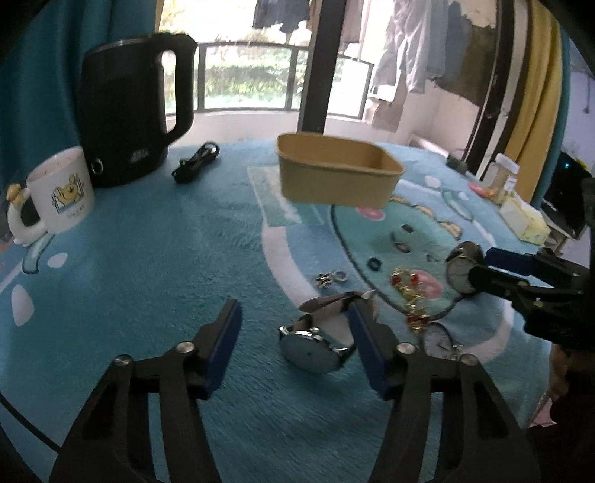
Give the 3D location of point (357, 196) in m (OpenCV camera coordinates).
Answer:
(0.074, -0.055, 0.261)

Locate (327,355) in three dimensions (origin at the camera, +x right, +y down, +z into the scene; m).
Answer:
(0.018, 0.063, 0.117)

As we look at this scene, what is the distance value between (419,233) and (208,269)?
9.32 inches

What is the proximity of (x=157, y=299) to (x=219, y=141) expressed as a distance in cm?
182.7

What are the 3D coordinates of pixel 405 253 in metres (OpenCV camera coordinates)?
(0.117, 0.011, 0.221)

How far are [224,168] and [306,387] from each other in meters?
0.300

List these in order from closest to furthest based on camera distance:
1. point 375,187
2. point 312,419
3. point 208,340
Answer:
point 208,340
point 312,419
point 375,187

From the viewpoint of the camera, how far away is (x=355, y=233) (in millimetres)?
236

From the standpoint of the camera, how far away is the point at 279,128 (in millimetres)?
1739

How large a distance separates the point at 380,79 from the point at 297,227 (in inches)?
62.35

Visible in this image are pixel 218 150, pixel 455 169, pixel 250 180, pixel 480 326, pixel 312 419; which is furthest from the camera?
pixel 455 169

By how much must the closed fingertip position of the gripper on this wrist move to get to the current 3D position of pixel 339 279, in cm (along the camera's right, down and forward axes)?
(3.7, -0.5, 5.5)

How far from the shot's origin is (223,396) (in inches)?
4.22

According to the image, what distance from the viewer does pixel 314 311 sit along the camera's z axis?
0.147m

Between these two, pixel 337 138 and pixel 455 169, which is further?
pixel 455 169

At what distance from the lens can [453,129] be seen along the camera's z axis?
1691mm

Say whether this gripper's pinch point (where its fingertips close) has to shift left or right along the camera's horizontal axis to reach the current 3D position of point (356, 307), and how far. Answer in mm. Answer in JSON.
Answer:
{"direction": "right", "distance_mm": 30}

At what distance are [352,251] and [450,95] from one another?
200.9 cm

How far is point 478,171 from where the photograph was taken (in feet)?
2.657

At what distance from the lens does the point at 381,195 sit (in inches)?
10.30

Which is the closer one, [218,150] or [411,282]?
[411,282]

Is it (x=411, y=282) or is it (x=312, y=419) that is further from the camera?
(x=411, y=282)

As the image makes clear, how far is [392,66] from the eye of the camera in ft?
3.613

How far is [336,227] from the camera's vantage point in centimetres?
23.9

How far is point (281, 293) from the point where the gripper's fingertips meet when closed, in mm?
42

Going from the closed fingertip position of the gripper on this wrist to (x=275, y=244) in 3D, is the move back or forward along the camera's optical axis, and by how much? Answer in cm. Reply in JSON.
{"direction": "forward", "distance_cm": 7.9}

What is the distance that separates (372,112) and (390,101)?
0.724 feet
